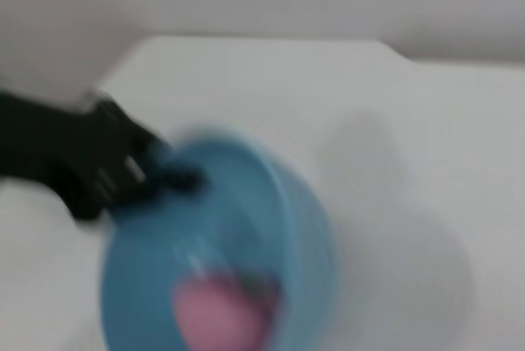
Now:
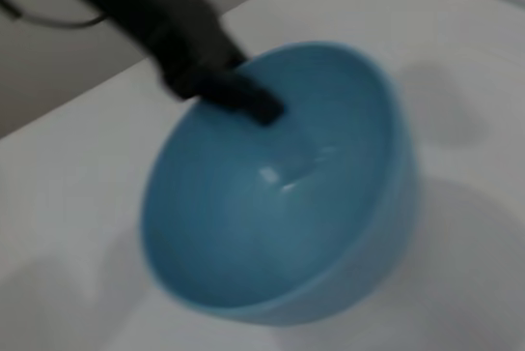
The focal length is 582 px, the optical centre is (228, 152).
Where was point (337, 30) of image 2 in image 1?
[156, 122]
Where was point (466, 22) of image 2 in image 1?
[243, 82]
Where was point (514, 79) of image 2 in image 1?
[282, 111]
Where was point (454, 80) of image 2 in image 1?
[243, 127]
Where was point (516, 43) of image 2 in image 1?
[278, 84]
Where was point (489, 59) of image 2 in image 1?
[263, 103]
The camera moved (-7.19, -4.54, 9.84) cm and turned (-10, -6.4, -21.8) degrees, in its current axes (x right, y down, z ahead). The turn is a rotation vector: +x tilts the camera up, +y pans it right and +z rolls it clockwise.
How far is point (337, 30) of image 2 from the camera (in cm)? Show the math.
In image 1: (156, 122)
Lens distortion: small
Corrected for the turn = (156, 122) rotated by (10, 6.4, 21.8) degrees = (255, 8)
Shift in x = 255 - 337 = -82 px
Pixels from centre = 255 - 228 = 27 px
Depth = (focal length * move right - pixels from centre * move ahead) / shift = (582 * (-7.19) - 27 * 9.84) / (-82) = (-4184.58 - 265.68) / (-82) = -4450.26 / (-82) = 54.3 cm
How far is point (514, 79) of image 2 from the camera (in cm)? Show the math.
In image 1: (282, 111)
Lens distortion: small
Corrected for the turn = (282, 111) rotated by (10, 6.4, 21.8) degrees = (381, 44)
Shift in x = 381 - 514 = -133 px
Pixels from centre = 381 - 228 = 153 px
Depth = (focal length * move right - pixels from centre * move ahead) / shift = (582 * (-7.19) - 153 * 9.84) / (-133) = (-4184.58 - 1505.52) / (-133) = -5690.1 / (-133) = 42.8 cm
